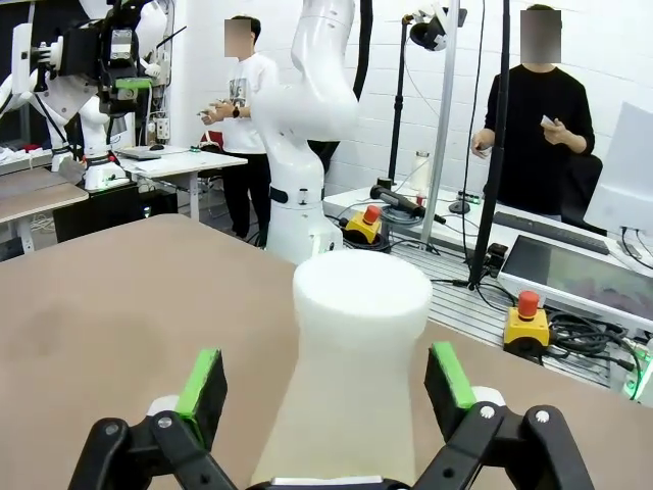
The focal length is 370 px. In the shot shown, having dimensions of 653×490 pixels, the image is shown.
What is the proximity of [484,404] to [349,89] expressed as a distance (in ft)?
2.160

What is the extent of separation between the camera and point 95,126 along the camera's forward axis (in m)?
1.332

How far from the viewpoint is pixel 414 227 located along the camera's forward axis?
1.011 meters

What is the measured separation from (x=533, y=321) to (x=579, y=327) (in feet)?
0.541

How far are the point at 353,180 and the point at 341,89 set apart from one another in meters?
2.387

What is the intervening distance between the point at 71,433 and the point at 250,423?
0.149 m

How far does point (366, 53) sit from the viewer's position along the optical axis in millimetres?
682

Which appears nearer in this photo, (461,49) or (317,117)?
(317,117)

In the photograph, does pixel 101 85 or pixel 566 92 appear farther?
pixel 566 92

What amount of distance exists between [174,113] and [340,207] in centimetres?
399.4

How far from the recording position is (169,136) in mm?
4266

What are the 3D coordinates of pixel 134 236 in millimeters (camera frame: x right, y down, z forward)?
(-341, -27, 601)

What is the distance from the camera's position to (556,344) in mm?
556

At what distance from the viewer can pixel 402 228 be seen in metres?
1.014

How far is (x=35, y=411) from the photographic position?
0.733ft

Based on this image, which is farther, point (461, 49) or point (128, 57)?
point (461, 49)

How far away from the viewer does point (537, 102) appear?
1286 mm

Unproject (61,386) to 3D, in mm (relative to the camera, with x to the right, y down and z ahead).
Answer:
(-239, 123, 259)

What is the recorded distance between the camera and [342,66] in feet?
2.156

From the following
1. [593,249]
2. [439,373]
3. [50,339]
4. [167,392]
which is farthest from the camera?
[593,249]

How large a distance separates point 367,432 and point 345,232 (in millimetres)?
828

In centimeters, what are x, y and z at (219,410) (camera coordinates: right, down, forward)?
(-3.8, 5.8, 12.3)

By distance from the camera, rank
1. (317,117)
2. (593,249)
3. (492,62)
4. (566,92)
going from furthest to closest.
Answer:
(492,62), (566,92), (593,249), (317,117)
